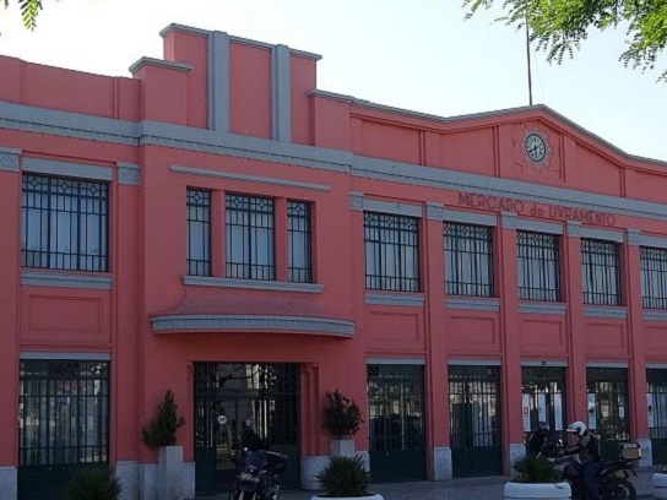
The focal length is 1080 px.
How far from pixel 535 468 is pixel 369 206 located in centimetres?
831

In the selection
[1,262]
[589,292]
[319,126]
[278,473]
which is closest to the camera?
[278,473]

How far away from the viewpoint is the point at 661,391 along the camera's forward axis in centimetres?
3114

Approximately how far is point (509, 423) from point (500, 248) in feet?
14.5

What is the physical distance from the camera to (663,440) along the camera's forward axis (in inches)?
1212

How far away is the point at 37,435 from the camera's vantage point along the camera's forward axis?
20.2 m

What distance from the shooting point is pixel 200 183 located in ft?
73.7

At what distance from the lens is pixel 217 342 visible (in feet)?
72.7

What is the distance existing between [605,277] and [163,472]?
1481 cm

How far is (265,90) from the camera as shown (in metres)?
23.8

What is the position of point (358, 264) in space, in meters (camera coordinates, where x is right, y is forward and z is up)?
(0.58, 24.95, -0.32)

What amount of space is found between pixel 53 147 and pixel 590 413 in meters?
16.1

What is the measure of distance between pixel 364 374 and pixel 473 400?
3.81 metres

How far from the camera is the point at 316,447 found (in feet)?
77.0

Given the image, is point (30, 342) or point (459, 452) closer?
point (30, 342)

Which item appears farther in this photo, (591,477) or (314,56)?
(314,56)

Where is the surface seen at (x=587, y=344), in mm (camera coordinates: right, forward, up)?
(6813, 29361, -2546)

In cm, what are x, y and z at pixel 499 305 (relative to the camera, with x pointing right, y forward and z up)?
(419, 2754, -141)

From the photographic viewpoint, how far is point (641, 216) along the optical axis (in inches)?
1227

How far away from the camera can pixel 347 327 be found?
75.9 feet

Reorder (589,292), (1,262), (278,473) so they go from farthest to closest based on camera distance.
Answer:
(589,292) → (1,262) → (278,473)

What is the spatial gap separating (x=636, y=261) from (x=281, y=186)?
39.7 ft

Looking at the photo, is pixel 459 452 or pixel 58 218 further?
pixel 459 452
